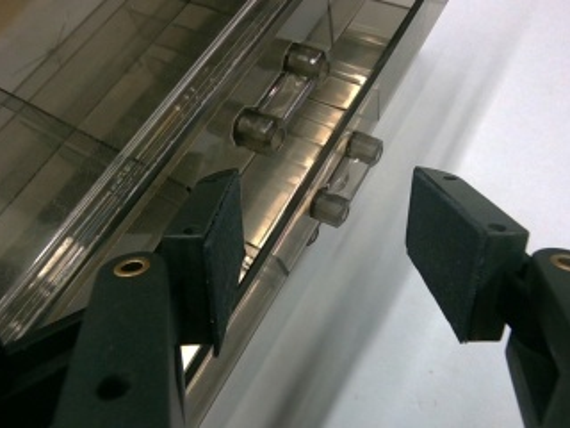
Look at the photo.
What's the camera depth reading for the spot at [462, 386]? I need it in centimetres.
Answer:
14.4
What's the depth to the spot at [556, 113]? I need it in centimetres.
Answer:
18.6
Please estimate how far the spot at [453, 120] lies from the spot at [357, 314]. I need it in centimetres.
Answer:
11.2
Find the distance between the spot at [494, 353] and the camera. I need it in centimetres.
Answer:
14.7
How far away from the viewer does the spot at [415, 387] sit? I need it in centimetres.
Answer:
14.7
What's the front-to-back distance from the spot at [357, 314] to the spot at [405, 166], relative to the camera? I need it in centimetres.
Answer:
2.6
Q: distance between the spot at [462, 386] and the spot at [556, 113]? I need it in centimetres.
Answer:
14.0
